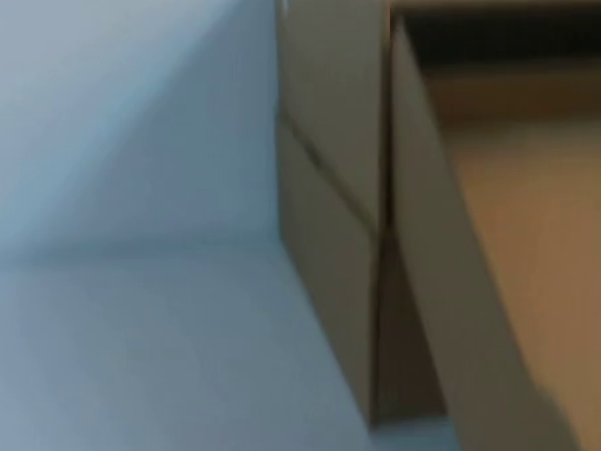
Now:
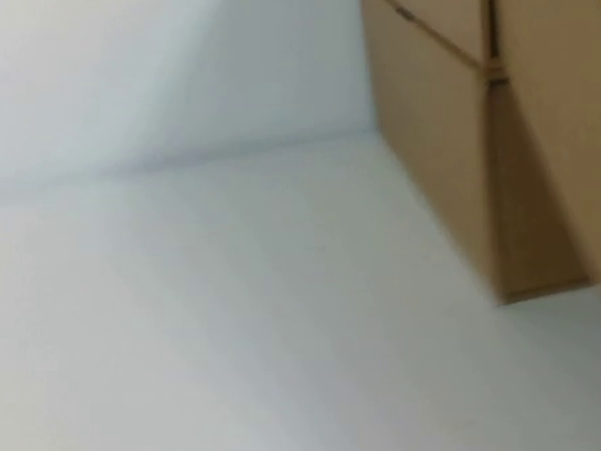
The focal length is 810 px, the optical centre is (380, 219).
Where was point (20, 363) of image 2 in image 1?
out of view
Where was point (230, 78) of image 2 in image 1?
[142, 179]
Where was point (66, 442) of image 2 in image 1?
out of view
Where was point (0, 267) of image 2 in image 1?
out of view
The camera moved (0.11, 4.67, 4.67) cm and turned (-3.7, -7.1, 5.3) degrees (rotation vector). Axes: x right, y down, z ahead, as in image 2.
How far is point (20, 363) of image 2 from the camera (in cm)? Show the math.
Match in image 1: out of view, so can't triangulate
Depth by eye: about 43.2 cm
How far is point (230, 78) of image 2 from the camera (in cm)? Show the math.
Match in image 1: (142, 179)
Lens distortion: small
Corrected for the turn = (142, 179) rotated by (3.7, 7.1, -5.3) degrees = (242, 145)
Disparity in y = 145 - 78 = 67 px
Pixels from centre = 145 - 219 = -74 px
Depth = (focal length * move down - pixels from centre * move ahead) / disparity = (810 * 4.67 - (-74) * 4.67) / 67 = (3782.7 - (-345.58)) / 67 = 4128.28 / 67 = 61.6 cm
